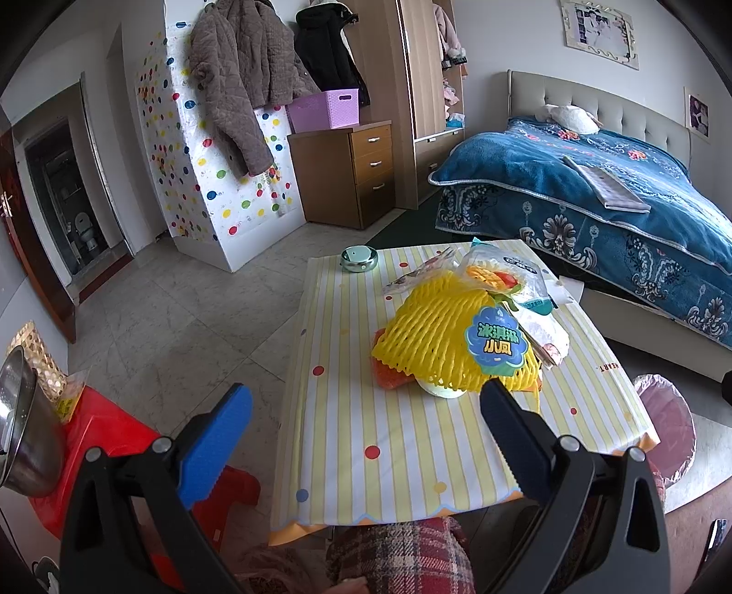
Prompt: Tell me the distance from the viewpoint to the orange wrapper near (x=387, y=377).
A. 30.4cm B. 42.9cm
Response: A

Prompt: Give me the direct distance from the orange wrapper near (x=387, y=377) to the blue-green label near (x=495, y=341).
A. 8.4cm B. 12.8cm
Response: B

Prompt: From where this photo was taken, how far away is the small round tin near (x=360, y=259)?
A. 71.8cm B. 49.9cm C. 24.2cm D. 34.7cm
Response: B

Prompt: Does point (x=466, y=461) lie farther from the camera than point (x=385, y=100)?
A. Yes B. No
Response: B

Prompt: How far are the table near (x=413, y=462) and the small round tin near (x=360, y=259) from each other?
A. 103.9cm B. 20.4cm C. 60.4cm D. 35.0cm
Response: D

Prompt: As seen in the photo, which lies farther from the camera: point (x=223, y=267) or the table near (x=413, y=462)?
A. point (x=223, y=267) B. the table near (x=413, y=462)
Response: A

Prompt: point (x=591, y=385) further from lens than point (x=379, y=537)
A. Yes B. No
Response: A

